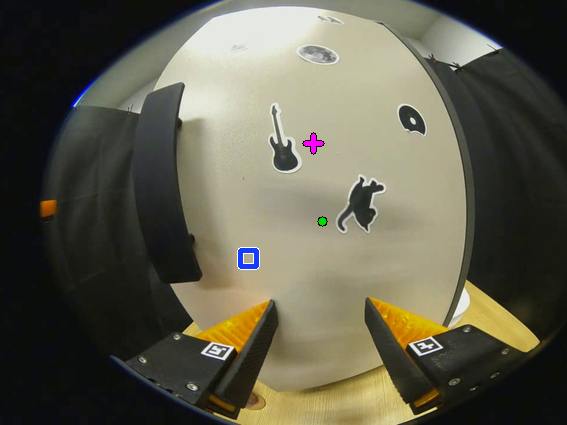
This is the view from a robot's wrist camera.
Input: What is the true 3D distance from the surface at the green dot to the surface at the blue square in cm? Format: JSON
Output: {"answer_cm": 6.9}
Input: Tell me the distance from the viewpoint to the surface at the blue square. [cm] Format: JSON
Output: {"answer_cm": 14.7}
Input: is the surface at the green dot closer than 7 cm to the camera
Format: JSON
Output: {"answer": false}
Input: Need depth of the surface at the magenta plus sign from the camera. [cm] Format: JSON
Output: {"answer_cm": 13.4}
